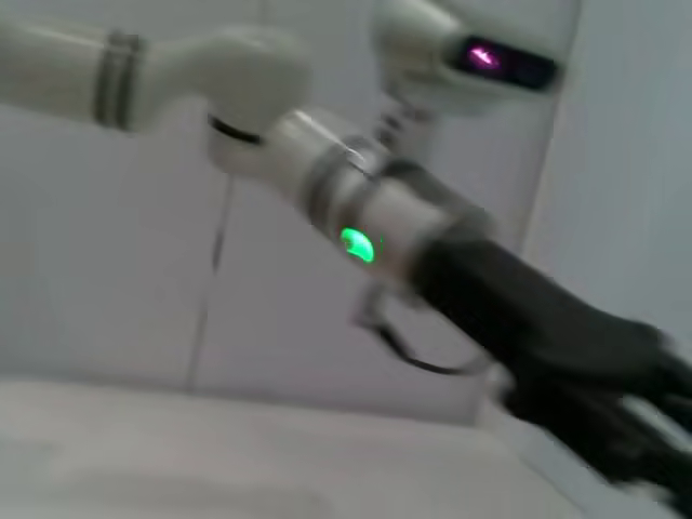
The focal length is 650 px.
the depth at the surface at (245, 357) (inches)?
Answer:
29.1 in
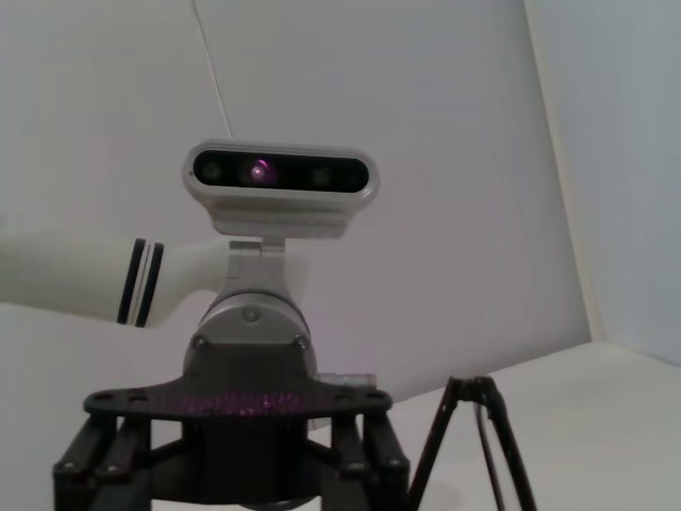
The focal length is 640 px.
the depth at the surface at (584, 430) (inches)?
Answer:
22.9 in
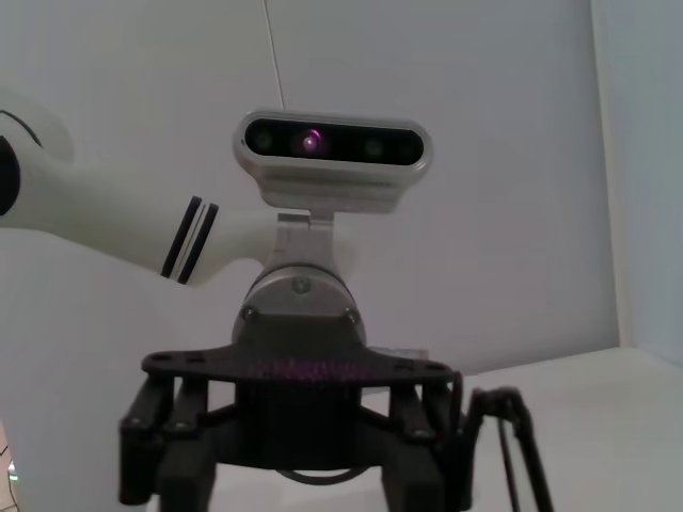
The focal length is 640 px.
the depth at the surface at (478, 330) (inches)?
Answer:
30.3 in
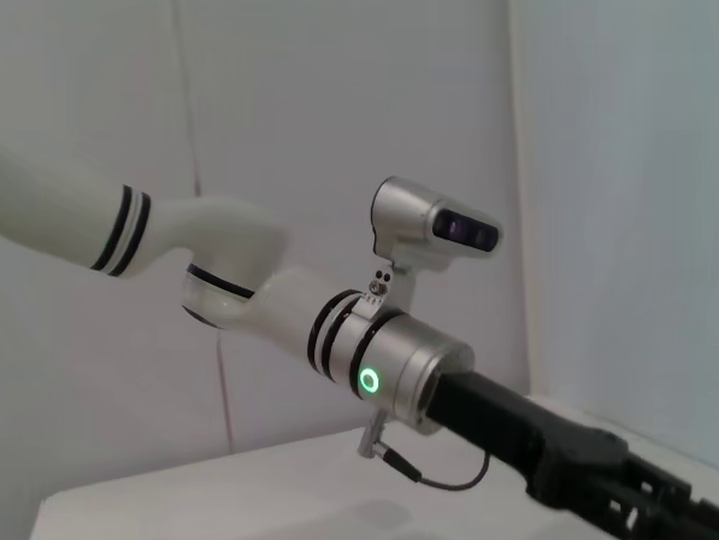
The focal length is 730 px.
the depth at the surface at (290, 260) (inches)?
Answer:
30.7 in
